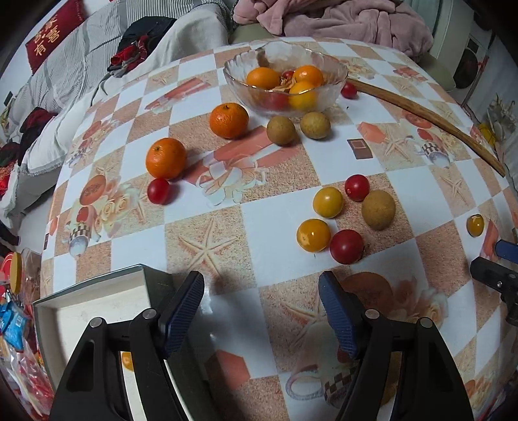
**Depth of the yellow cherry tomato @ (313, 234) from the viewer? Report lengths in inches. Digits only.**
4.7

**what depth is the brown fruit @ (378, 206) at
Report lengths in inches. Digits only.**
4.7

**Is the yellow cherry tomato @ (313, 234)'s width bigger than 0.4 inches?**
yes

